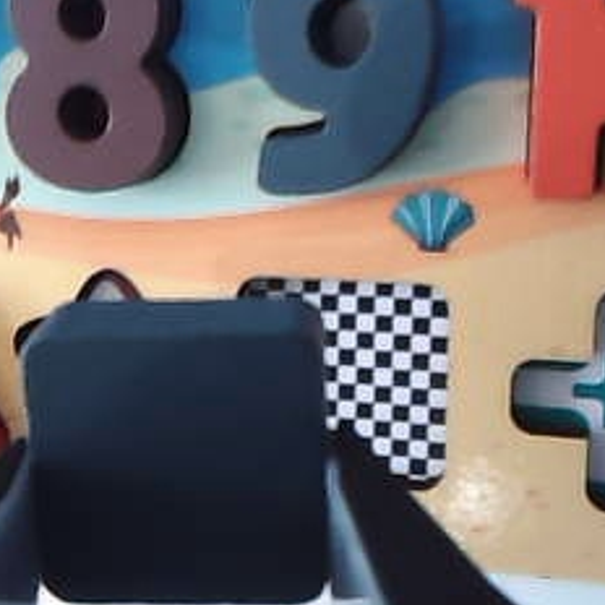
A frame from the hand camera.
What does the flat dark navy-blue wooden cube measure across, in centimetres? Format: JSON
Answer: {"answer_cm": 2.9}
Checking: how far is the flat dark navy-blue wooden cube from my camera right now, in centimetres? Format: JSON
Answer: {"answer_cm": 11.0}
